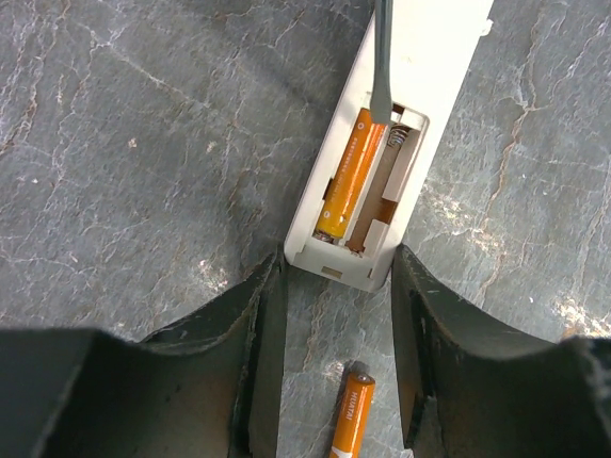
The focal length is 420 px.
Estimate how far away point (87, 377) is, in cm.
3.5
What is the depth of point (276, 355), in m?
0.11
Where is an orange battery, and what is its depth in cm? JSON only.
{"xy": [358, 393], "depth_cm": 15.1}
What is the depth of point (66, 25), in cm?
13.8
